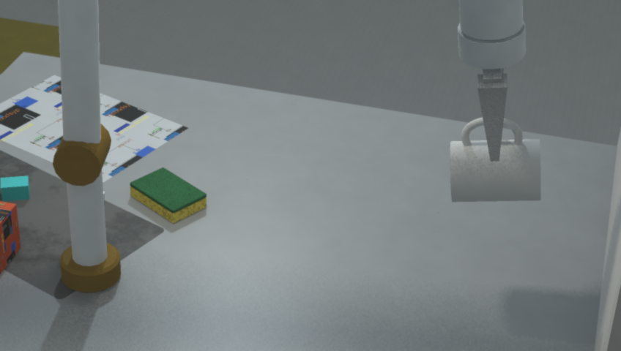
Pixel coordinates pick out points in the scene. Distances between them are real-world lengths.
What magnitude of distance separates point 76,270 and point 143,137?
1.340 feet

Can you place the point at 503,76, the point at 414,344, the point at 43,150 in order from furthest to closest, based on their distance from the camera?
the point at 43,150, the point at 414,344, the point at 503,76

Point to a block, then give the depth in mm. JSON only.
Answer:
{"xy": [15, 188], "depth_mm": 1857}

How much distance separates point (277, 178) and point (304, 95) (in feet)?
7.15

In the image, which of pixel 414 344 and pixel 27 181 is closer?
pixel 414 344

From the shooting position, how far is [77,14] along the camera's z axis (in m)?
1.48

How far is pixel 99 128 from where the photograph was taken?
5.208ft

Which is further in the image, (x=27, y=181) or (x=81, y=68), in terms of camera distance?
(x=27, y=181)

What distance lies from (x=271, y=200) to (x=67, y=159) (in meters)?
0.40

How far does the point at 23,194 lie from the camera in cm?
186.6

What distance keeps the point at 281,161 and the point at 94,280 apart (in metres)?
0.42

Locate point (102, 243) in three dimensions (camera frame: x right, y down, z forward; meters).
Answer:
(-0.274, 0.090, 1.676)

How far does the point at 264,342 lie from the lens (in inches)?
63.66

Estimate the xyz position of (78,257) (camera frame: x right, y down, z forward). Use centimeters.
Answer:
(-30.7, 10.8, 167.8)

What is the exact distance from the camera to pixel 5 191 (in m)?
1.86

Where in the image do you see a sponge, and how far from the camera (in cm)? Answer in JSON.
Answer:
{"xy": [168, 194], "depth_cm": 185.2}

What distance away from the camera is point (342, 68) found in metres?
4.28

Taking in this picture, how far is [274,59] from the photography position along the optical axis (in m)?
4.31

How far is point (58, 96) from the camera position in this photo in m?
2.14
